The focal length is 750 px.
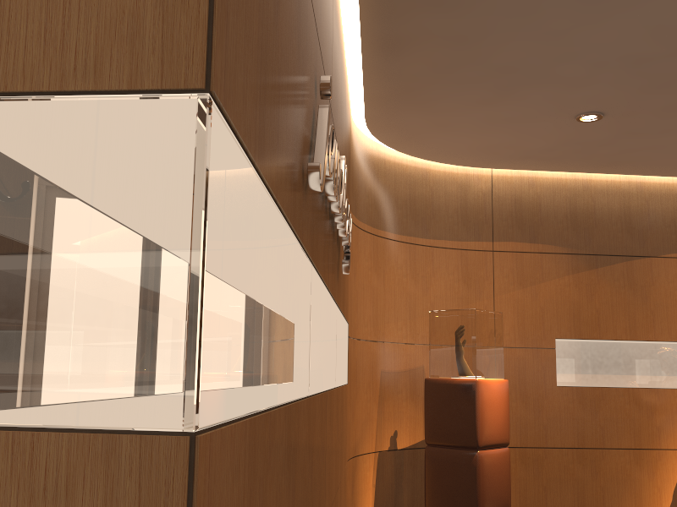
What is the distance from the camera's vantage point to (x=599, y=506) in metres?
6.37

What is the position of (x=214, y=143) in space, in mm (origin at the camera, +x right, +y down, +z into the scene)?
(-155, -138, 932)

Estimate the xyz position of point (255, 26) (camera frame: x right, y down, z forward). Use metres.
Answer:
(-0.13, -0.37, 1.20)

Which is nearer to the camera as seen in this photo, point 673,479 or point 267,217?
point 267,217

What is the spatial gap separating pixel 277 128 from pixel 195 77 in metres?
0.59

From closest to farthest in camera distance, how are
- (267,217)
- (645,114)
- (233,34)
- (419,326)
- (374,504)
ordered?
1. (233,34)
2. (267,217)
3. (645,114)
4. (374,504)
5. (419,326)

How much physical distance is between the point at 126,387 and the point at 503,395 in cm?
501

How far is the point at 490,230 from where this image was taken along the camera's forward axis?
6624 millimetres

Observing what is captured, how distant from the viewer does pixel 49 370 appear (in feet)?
2.81

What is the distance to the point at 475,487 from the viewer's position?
521 centimetres

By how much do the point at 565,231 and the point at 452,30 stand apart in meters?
3.23

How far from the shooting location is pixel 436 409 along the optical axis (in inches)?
216

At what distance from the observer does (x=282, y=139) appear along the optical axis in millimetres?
1548

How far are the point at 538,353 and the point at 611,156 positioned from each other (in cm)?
175

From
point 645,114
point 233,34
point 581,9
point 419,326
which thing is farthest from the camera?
point 419,326

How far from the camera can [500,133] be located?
5660 mm

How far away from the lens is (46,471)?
835mm

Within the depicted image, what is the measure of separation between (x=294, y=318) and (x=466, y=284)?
15.8ft

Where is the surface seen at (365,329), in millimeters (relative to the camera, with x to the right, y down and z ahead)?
(199, 569, 5652)

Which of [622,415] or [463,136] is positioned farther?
[622,415]

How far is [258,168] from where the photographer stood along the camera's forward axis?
1.25 metres

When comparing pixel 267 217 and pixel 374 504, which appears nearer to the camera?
pixel 267 217

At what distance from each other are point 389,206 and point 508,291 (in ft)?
4.39
